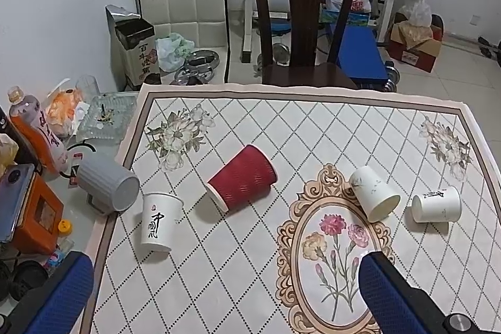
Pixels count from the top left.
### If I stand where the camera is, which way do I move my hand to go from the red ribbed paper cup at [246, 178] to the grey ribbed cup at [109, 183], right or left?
left

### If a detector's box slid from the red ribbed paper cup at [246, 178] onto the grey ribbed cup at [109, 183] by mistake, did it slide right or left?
left

